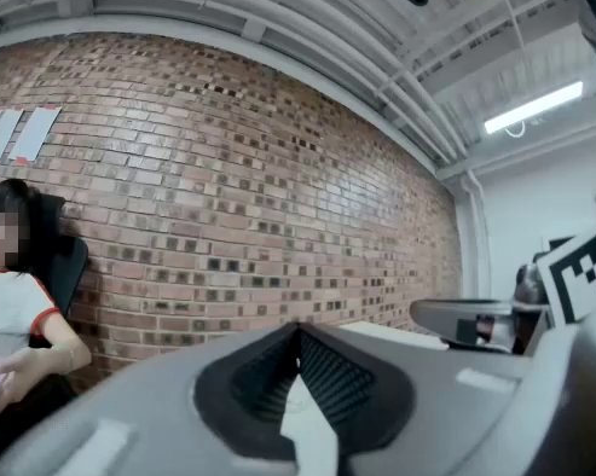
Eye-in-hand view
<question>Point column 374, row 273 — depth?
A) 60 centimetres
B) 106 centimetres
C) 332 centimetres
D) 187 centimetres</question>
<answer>B</answer>
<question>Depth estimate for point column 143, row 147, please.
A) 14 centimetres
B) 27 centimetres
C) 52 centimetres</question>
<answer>C</answer>
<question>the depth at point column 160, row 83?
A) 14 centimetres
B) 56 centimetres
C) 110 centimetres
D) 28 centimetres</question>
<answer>B</answer>
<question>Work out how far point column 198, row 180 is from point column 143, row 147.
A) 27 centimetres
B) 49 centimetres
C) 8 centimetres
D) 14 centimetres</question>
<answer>A</answer>
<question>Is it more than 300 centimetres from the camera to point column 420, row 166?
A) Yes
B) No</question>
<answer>B</answer>
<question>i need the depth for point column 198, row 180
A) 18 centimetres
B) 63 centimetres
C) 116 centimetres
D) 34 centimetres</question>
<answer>B</answer>
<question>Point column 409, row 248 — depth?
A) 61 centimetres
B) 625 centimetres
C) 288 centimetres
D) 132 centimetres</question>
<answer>D</answer>
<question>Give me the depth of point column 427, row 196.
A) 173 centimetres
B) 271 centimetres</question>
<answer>A</answer>
